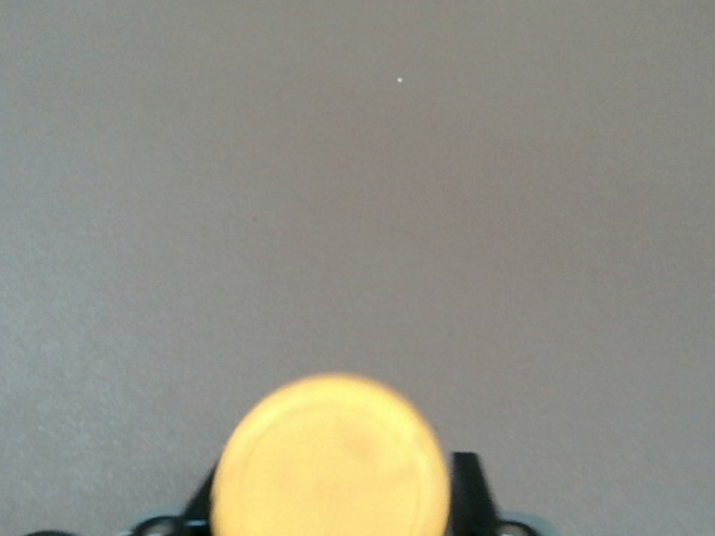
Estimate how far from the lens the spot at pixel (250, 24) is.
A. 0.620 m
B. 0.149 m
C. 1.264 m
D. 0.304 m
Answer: D. 0.304 m
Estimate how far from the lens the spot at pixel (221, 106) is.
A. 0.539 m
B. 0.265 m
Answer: B. 0.265 m
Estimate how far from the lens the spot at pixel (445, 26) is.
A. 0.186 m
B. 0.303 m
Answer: B. 0.303 m
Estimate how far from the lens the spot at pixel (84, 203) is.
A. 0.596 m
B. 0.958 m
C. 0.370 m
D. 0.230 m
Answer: D. 0.230 m
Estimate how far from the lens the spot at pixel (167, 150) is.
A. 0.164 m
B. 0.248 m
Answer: B. 0.248 m
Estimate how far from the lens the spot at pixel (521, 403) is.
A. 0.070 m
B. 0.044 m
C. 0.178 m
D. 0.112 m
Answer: C. 0.178 m
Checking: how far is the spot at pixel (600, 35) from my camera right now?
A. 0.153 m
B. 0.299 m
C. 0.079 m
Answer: B. 0.299 m
